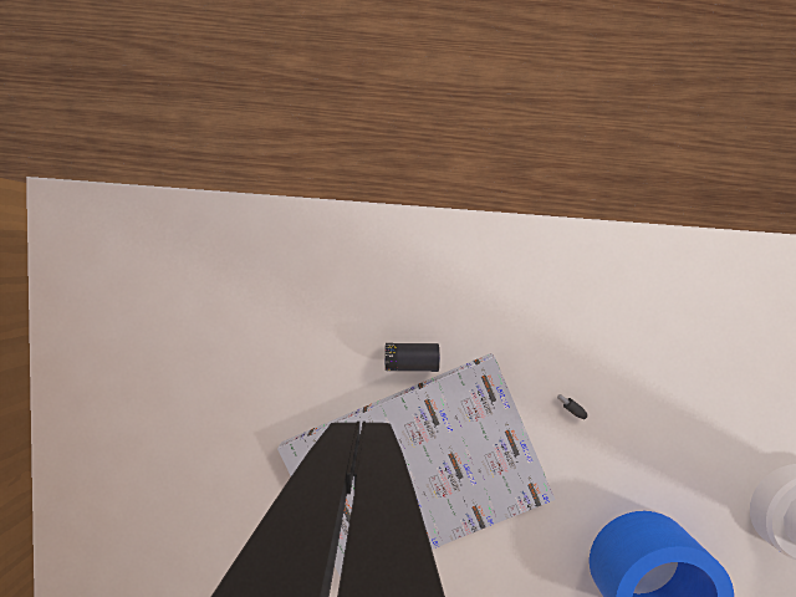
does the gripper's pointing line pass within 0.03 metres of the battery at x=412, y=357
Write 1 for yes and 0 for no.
0
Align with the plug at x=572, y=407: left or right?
right
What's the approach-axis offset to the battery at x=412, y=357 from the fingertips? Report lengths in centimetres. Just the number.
21.7
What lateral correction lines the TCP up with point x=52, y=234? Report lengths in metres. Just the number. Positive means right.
-0.316
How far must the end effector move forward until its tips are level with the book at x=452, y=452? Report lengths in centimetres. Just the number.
21.8
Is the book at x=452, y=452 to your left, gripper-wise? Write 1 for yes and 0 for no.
0
